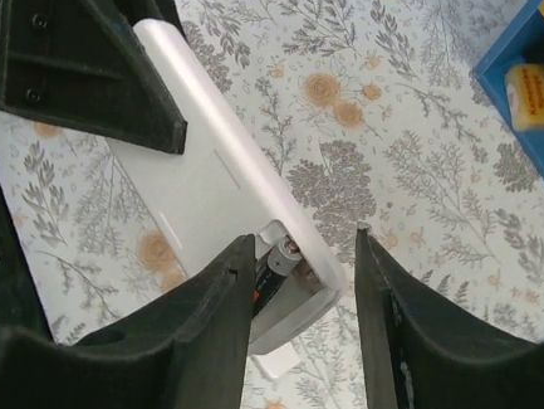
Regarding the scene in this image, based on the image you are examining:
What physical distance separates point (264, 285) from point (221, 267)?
0.062 meters

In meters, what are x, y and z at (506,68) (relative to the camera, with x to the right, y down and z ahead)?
(0.262, -0.151, 0.524)

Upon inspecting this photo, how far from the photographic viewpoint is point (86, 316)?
469 mm

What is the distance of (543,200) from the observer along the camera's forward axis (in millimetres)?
504

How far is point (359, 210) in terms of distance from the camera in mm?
498

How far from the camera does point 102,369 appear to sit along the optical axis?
0.046 m

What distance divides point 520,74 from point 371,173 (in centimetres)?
19.1

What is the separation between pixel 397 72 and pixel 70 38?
1.355ft

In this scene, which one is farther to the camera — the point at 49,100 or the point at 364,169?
the point at 364,169

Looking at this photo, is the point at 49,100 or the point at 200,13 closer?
the point at 49,100

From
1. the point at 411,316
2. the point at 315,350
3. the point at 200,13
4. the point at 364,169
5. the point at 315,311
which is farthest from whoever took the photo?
the point at 200,13

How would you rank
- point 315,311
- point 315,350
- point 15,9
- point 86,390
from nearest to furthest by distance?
point 86,390, point 315,311, point 15,9, point 315,350

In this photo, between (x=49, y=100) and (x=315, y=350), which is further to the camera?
(x=315, y=350)

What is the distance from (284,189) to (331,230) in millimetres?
322

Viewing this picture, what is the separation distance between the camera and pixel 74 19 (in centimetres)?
19.7

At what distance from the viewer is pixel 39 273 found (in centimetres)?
47.8

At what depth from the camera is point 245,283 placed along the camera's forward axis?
0.125 m

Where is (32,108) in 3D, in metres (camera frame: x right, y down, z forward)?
(-0.098, -0.039, 0.207)

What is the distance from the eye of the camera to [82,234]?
488 millimetres

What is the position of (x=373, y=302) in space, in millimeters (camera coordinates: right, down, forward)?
(21, 20, 102)

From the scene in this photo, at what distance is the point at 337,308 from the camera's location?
0.474 m

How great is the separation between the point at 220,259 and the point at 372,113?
43.6cm

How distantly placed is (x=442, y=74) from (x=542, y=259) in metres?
0.226
